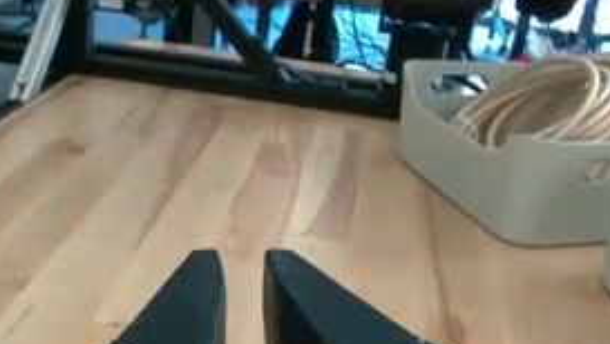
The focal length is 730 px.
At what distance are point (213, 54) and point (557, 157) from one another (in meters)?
0.442

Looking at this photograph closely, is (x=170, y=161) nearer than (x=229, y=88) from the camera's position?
Yes

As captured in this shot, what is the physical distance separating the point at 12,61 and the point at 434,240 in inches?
21.13

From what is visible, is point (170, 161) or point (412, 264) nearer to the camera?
point (412, 264)

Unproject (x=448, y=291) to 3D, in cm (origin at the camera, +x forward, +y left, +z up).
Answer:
(46.2, -8.4, -7.2)

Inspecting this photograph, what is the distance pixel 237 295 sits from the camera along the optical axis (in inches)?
16.57

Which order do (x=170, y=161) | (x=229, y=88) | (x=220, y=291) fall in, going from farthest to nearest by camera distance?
(x=229, y=88) → (x=170, y=161) → (x=220, y=291)

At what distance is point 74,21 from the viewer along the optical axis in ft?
2.457

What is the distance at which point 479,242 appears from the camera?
0.530 metres

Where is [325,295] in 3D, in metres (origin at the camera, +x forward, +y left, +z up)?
(0.092, -0.002, -0.015)

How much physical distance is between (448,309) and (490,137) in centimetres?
20.7

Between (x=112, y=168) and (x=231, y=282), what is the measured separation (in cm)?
17.8

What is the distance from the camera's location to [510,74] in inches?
25.47

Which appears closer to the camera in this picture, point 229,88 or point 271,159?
point 271,159

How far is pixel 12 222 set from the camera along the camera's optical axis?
455mm

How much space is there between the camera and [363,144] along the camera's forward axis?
0.681 metres

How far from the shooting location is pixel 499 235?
0.539 meters

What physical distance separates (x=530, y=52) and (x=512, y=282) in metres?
0.215

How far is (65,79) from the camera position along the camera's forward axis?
0.747 meters

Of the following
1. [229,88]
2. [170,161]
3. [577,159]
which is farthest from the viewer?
[229,88]

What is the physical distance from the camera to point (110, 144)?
600 millimetres

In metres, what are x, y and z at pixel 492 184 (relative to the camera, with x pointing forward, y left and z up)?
(0.537, -0.129, -0.008)

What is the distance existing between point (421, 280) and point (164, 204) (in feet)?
0.597
